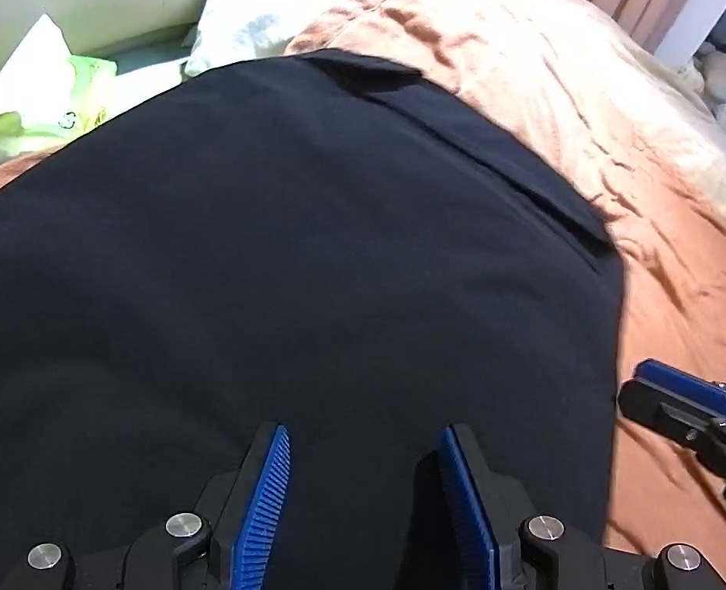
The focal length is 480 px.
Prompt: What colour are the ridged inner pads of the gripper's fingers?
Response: Blue

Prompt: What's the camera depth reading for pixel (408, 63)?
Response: 401 millimeters

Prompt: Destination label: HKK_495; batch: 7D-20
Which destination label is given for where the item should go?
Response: HKK_495

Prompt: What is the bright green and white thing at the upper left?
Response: A plastic packet

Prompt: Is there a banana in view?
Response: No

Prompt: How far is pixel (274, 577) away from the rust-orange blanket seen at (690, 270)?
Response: 694 millimeters

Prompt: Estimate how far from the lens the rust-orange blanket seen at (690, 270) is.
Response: 575 millimeters

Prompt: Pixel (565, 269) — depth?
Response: 209 millimeters

